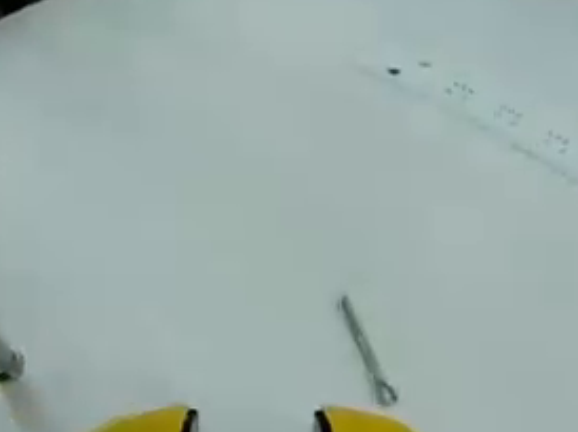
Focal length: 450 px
Could you figure out which of the point at (433, 285) and the point at (87, 83) is farther away?
point at (87, 83)

Could you figure out which of the point at (98, 68) and the point at (281, 411) is farther away?
point at (98, 68)

Could you figure out which of the point at (165, 390) and the point at (9, 184) is farther away?
point at (9, 184)

How much distance separates the camera from the point at (332, 51), in cm? Leave out the unit.
36.0

